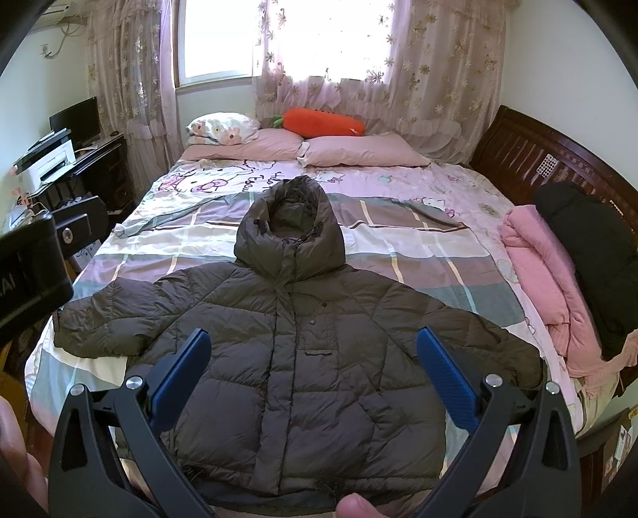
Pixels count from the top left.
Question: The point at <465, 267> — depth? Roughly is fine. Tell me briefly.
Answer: The depth is 75 cm.

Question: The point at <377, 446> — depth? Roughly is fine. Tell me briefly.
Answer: The depth is 36 cm.

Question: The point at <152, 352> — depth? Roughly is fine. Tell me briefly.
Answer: The depth is 47 cm.

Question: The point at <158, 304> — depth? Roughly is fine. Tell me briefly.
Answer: The depth is 56 cm.

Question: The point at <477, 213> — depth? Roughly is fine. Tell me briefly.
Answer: The depth is 106 cm.

